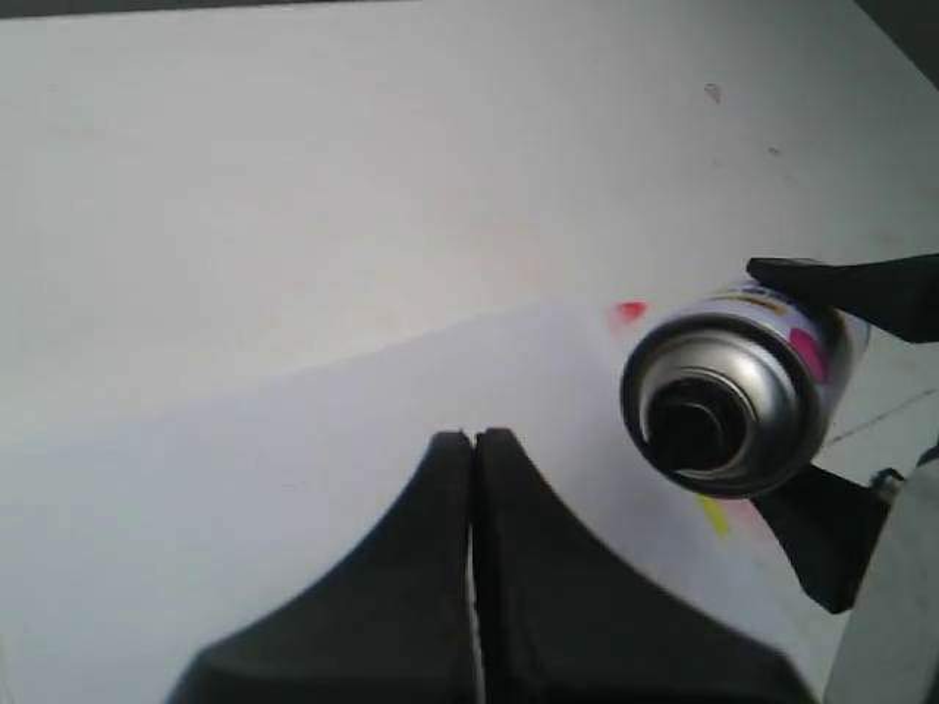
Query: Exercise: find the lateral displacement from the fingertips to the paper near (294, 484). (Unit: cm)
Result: 8.0 cm left
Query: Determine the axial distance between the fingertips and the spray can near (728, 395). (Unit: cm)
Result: 9.6 cm
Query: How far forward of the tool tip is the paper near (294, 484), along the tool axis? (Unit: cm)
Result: 17.9 cm
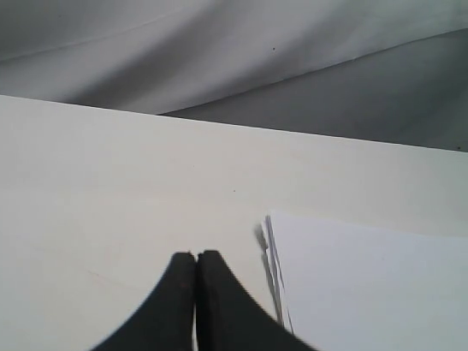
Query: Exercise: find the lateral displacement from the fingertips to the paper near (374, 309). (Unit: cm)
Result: 15.6 cm right
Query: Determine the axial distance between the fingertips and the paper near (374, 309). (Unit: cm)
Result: 20.8 cm
